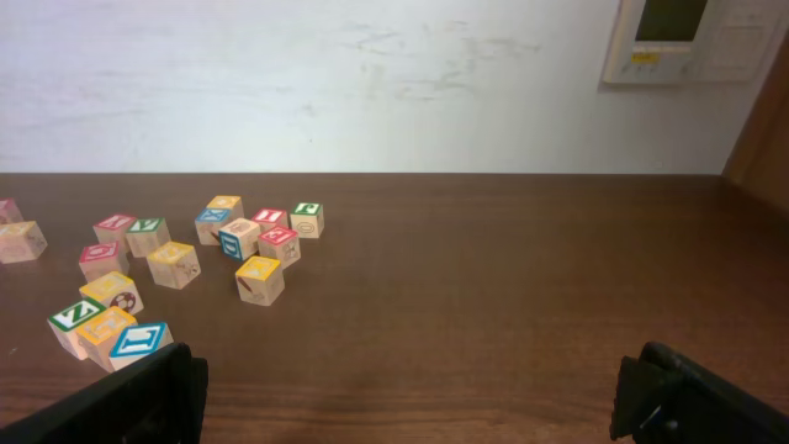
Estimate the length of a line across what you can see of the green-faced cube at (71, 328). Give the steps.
Real size: about 3.7 cm
Edge pixels: (64, 347), (82, 300)
Size in pixels = sqrt((82 - 64)^2 + (347 - 300)^2) = 50 px
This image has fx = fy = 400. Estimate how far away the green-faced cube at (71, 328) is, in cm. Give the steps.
Depth = focal length * real size / size in pixels = 400 * 3.7 / 50 = 29.6 cm
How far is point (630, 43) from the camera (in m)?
0.536
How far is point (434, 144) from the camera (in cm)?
61.0
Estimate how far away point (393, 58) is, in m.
0.546
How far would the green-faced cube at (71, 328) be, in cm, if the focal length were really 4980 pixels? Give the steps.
Depth = focal length * real size / size in pixels = 4980 * 3.7 / 50 = 368.5 cm
